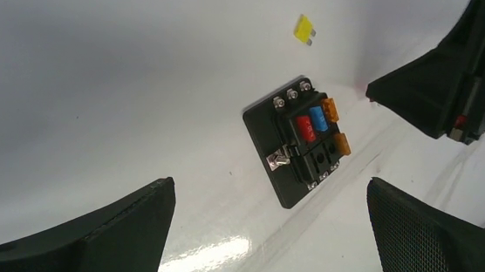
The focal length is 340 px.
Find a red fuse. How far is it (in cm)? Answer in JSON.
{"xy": [303, 122], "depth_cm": 24.8}
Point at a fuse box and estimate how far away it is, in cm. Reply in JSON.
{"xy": [300, 143], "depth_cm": 25.5}
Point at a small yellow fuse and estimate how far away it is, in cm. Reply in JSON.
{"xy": [303, 32], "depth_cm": 28.2}
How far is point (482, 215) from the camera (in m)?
0.513
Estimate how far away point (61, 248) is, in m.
0.073
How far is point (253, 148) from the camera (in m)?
0.256
